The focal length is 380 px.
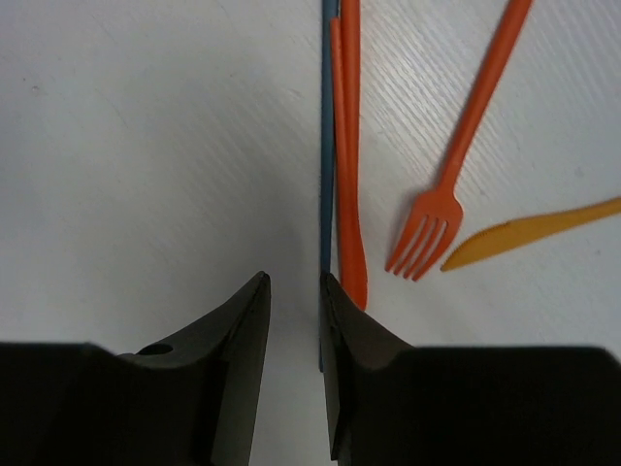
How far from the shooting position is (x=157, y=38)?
0.166 metres

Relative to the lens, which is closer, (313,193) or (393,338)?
(393,338)

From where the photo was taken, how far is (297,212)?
0.605 ft

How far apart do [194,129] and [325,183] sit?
2.60 inches

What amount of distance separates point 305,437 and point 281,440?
0.014 meters

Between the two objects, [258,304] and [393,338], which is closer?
[393,338]

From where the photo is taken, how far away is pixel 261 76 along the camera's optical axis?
0.168 metres

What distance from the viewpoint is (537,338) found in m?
0.195

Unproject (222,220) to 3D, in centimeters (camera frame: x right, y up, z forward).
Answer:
(-4.4, 0.9, 18.8)

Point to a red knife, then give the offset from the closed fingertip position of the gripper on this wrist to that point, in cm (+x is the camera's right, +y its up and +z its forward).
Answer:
[347, 146], offset (2.3, 5.8, 2.2)

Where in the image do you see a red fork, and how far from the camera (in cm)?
[453, 174], 16.9 cm

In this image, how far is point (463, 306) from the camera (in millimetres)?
193

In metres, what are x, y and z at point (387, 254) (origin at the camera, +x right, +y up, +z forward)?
(0.038, -0.008, 0.188)

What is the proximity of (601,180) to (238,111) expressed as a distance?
0.553 feet

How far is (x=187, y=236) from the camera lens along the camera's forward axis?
192 millimetres

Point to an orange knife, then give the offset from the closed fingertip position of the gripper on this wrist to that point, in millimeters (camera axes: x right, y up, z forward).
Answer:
[534,231], offset (112, 20, 30)

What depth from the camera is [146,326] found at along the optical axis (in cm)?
20.8

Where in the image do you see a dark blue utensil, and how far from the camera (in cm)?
(327, 146), 17.4 cm

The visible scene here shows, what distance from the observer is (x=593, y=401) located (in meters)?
0.031

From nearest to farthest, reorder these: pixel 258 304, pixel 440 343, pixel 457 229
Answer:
pixel 258 304, pixel 457 229, pixel 440 343
